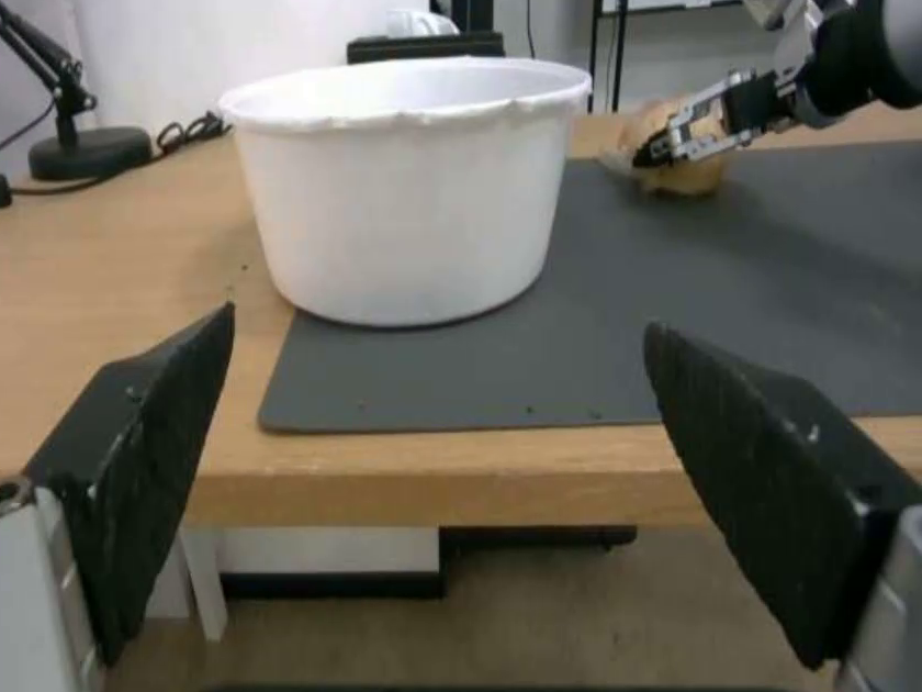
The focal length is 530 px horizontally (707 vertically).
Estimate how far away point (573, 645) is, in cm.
105.4
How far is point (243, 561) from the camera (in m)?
1.19
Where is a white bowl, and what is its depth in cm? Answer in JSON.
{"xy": [408, 182], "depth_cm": 25.8}
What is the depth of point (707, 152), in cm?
39.9
